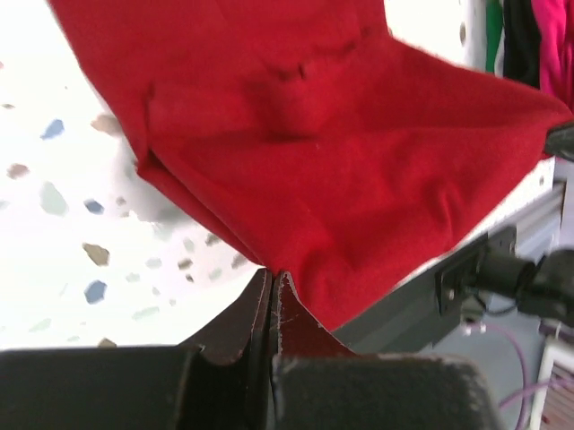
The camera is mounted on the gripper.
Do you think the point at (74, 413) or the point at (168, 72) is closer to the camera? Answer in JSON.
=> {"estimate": "point at (74, 413)"}
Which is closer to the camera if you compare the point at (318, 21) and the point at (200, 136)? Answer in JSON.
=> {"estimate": "point at (200, 136)"}
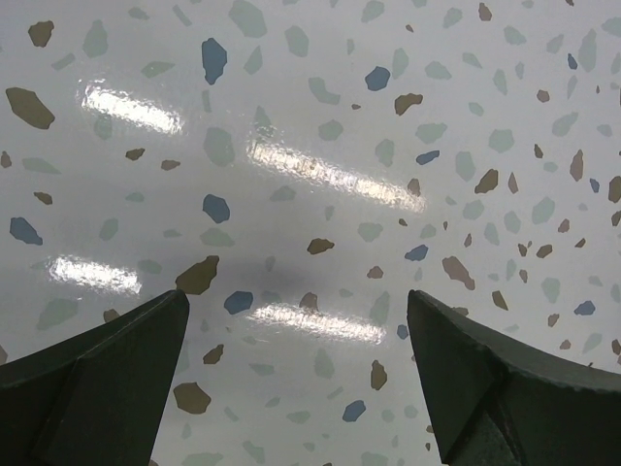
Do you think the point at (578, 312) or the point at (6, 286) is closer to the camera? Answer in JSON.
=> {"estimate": "point at (6, 286)"}
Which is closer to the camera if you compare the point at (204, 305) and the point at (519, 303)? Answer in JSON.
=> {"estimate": "point at (204, 305)"}
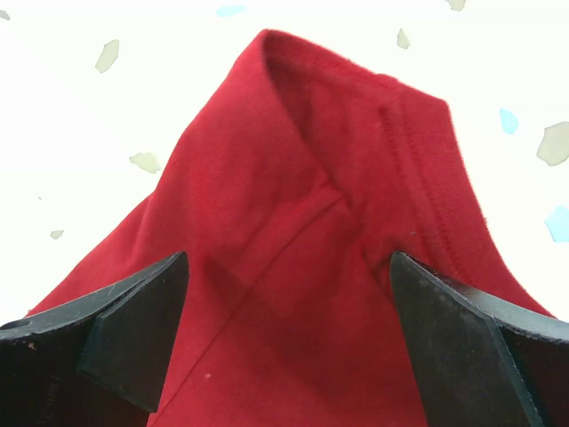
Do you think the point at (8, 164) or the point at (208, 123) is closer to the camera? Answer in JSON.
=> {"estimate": "point at (208, 123)"}
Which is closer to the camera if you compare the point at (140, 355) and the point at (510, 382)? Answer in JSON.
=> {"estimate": "point at (510, 382)"}
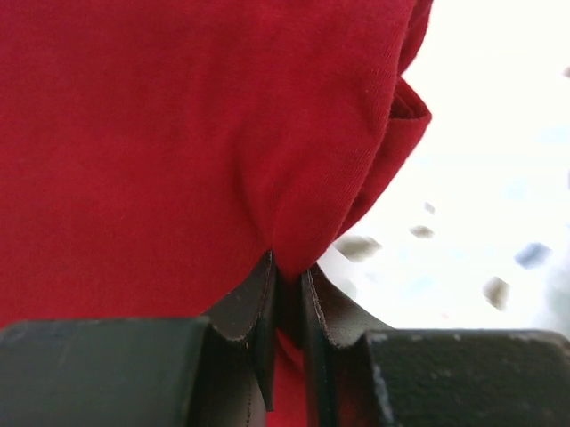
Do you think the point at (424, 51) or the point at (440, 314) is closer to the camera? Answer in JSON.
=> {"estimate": "point at (424, 51)"}
